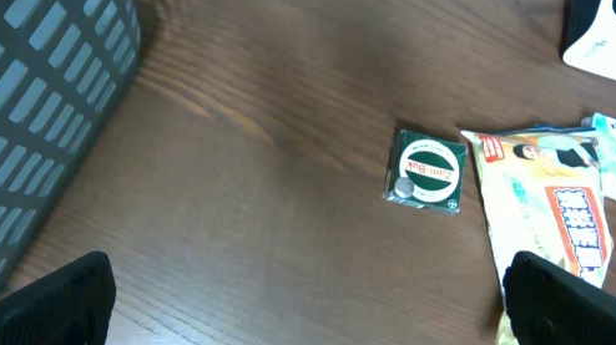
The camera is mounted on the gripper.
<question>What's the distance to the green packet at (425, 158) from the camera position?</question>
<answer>Depth: 35.9 centimeters.</answer>
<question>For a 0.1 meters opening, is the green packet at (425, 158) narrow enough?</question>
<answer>Yes.</answer>
